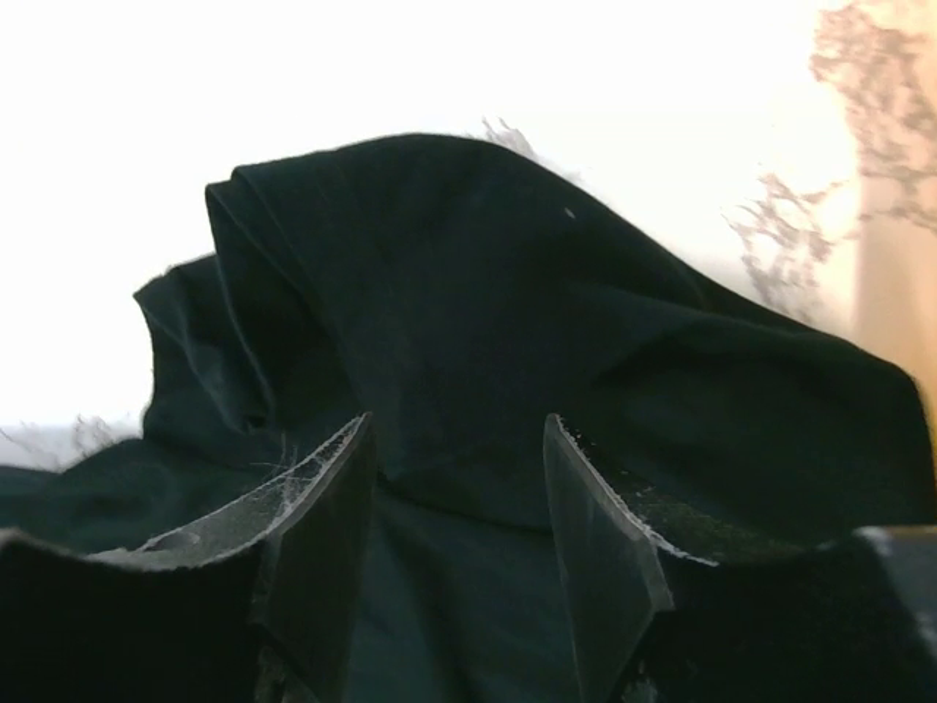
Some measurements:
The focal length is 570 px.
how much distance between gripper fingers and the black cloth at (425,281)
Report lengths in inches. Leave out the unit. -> 1.8
